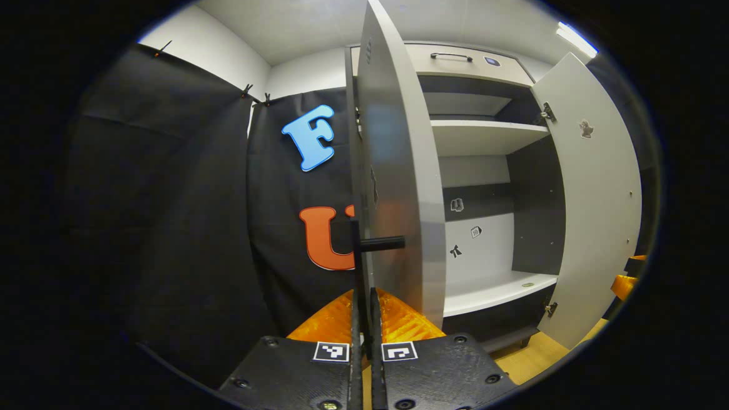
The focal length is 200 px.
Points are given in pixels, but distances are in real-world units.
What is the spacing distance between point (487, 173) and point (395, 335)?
45.0cm

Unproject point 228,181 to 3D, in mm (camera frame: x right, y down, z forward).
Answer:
(-533, -104, 651)

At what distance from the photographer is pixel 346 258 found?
67.2cm

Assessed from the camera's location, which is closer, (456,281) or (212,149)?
(456,281)

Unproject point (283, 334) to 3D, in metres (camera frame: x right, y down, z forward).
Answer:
(-0.378, 0.678, 0.683)

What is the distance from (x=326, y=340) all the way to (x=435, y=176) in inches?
4.27

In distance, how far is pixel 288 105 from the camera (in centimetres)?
71.6

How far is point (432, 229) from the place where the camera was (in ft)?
0.327

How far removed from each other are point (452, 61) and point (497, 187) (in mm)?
333

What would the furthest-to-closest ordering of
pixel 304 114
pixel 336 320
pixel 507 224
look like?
pixel 304 114 → pixel 507 224 → pixel 336 320

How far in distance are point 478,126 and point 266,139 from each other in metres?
0.762

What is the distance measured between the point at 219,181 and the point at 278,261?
41.7 cm

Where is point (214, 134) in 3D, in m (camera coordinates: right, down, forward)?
(-0.584, -0.310, 0.572)

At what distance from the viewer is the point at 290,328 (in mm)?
679

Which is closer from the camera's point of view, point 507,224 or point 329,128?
point 507,224

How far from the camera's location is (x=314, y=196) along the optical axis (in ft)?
2.281

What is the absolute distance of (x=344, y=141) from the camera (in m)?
0.693

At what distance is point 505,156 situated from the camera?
0.391m

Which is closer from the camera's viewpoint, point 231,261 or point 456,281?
point 456,281

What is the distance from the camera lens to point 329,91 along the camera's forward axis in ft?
2.321

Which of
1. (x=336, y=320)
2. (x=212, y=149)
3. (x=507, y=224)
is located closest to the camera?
(x=336, y=320)

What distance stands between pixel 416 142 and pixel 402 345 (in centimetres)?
11.3

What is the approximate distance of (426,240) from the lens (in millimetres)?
100
